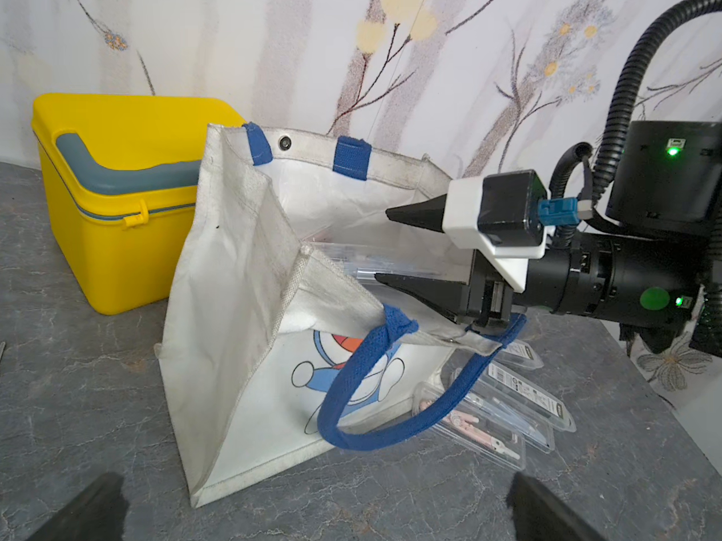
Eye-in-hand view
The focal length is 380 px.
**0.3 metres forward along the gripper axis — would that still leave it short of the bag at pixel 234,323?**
no

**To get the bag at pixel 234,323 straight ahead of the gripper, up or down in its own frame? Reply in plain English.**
In the gripper's own frame, pointing straight at the bag at pixel 234,323 requires the gripper to move down.

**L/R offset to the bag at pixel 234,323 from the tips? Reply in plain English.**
The sideways correction needed to align the end effector with the bag at pixel 234,323 is 0.058 metres to the left.

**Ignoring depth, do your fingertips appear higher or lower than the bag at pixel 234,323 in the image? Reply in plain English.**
In the image, the fingertips appear lower than the bag at pixel 234,323.

